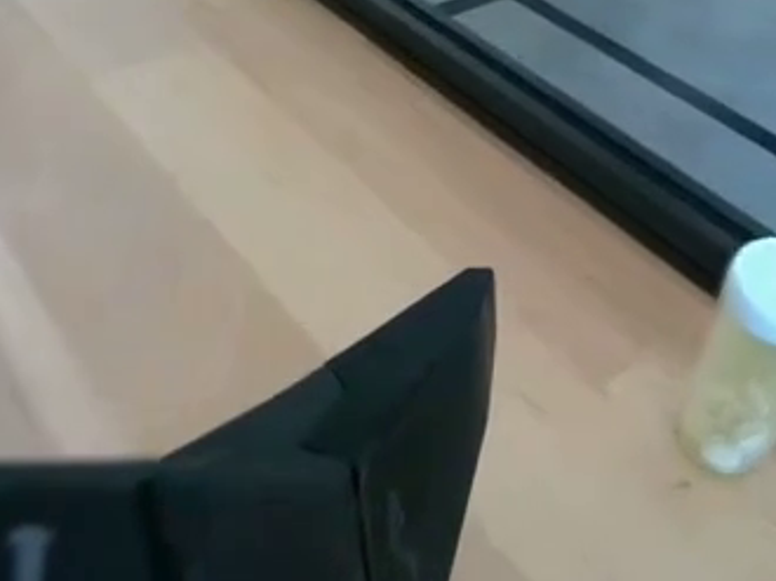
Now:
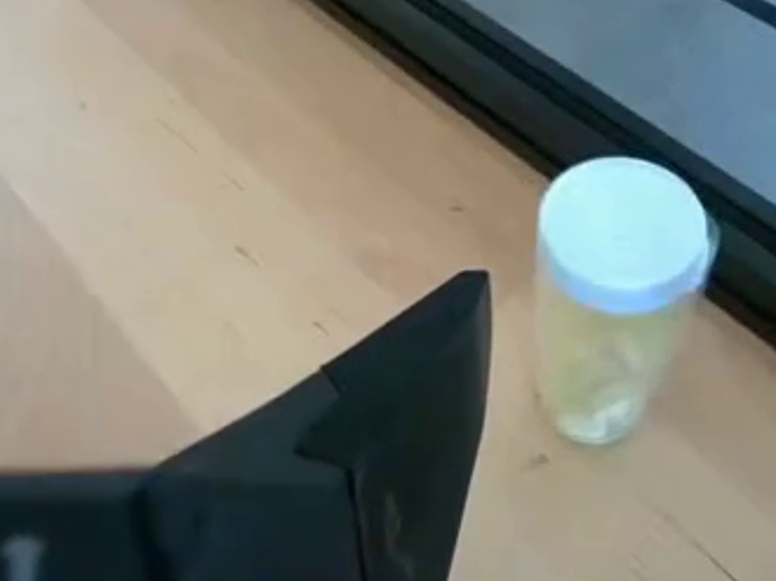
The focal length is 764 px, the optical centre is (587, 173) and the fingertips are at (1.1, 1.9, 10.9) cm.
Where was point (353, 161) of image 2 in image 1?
[501, 233]
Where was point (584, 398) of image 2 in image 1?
[725, 432]
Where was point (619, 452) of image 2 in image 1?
[749, 481]
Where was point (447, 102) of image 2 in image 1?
[571, 189]
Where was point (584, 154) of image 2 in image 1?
[693, 233]
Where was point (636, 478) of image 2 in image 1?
[761, 504]
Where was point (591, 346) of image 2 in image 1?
[730, 391]
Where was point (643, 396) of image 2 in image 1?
[772, 434]
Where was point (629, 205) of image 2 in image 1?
out of view
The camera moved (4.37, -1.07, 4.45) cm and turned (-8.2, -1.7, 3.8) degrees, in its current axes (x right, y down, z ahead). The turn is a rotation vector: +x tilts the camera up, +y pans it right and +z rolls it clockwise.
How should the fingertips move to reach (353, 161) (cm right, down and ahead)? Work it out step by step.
Match in image 1: (501, 233)
Lens distortion: small
Without the rotation = (501, 233) rotated by (8.2, 1.7, -3.8) degrees = (525, 128)
Parallax in x = 525 - 353 = 172 px
Pixels from centre = 525 - 587 = -62 px
Depth = (focal length · move right - pixels from centre · move ahead) / parallax = (764 · 4.37 - (-62) · 4.45) / 172 = (3338.68 - (-275.9)) / 172 = 3614.58 / 172 = 21.0 cm
Right of the camera = (x - centre x) · depth / focal length = (353 - 587) · 21.0 / 764 = -6.4 cm
Down from the camera = (y - centre y) · depth / focal length = (161 - 173) · 21.0 / 764 = -0.3 cm
From the fingertips = (right, down, depth) - fingertips = (-6.4, -0.3, 21.0) - (1.1, 1.9, 10.9) = (-7.5, -2.2, 10.1) cm
If I closed now, would that point be between the fingertips? no
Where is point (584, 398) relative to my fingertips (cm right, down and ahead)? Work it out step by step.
Match in image 1: (725, 432)
Lens distortion: small
Without the rotation = (725, 432) rotated by (8.2, 1.7, -3.8) degrees = (756, 306)
Parallax in x = 756 - 584 = 172 px
Pixels from centre = 756 - 587 = 169 px
Depth = (focal length · move right - pixels from centre · move ahead) / parallax = (764 · 4.37 - 169 · 4.45) / 172 = (3338.68 - 752.05) / 172 = 2586.63 / 172 = 15.0 cm
Right of the camera = (x - centre x) · depth / focal length = (584 - 587) · 15.0 / 764 = -0.1 cm
Down from the camera = (y - centre y) · depth / focal length = (398 - 173) · 15.0 / 764 = 4.4 cm
From the fingertips = (right, down, depth) - fingertips = (-0.1, 4.4, 15.0) - (1.1, 1.9, 10.9) = (-1.2, 2.5, 4.1) cm
If I closed now, would that point be between the fingertips? no
